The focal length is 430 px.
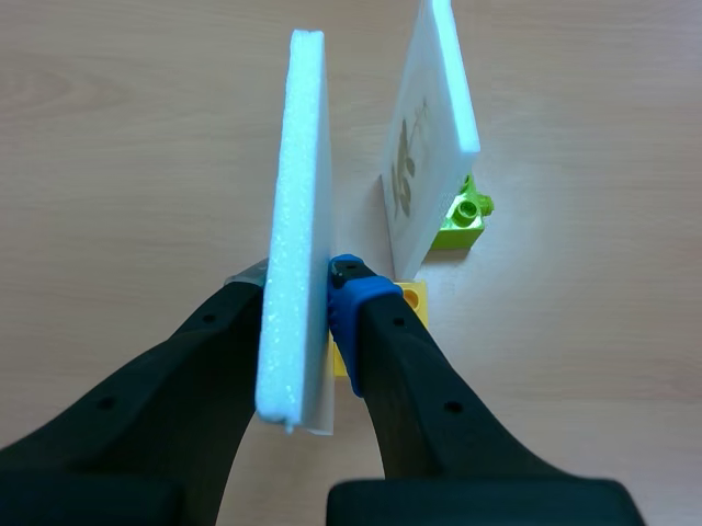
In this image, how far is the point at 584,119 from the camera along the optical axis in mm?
255

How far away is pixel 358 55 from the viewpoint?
260 mm

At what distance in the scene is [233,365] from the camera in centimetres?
9.3

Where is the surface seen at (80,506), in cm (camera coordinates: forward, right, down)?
(4.3, -2.8, 2.5)

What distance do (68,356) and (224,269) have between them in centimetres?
7.4

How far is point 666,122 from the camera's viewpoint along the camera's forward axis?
25.9 cm

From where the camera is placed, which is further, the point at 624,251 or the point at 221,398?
the point at 624,251

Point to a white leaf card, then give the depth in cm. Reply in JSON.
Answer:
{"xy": [297, 164], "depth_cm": 8.7}

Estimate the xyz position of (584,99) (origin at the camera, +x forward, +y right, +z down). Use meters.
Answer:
(0.261, 0.139, -0.100)

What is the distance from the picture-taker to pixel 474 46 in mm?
271

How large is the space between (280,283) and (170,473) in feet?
0.118

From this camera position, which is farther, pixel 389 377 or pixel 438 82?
pixel 438 82

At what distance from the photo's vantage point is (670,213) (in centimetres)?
23.3

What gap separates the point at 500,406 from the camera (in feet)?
0.612

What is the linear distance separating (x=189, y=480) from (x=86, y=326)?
142 mm

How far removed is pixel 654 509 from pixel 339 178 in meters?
0.204

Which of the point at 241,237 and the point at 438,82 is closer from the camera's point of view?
the point at 438,82

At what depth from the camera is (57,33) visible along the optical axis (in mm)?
249
